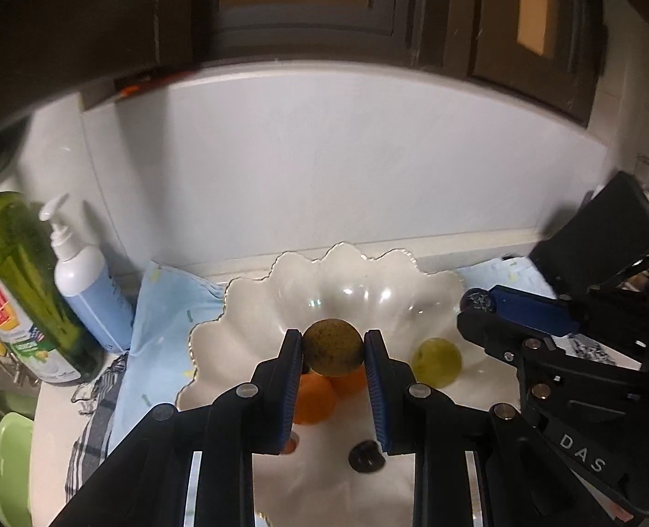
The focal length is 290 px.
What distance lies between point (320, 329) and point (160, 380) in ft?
0.752

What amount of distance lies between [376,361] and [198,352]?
169 mm

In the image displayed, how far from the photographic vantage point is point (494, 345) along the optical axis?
0.113m

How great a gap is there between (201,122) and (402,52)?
286 mm

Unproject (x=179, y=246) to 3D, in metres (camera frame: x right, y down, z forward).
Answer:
(-0.154, -0.018, 0.273)

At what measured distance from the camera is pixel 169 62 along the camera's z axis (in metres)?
0.158

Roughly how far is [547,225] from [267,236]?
478mm

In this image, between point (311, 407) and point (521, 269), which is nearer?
point (311, 407)

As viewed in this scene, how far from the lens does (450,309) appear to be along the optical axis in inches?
10.62

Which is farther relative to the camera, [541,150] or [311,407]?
[541,150]

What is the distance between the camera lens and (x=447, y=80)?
0.803 ft

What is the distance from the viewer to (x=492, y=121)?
24.9 centimetres

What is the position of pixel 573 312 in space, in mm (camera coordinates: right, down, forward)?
(124, 24, 99)

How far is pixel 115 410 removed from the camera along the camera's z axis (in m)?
0.199

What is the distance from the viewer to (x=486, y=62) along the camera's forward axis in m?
0.254

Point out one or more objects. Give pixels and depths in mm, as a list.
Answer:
- brownish-green round fruit (333,352): 109 mm
- green fruit (437,361): 223 mm

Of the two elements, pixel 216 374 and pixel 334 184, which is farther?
pixel 334 184

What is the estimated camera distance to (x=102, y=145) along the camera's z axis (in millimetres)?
180
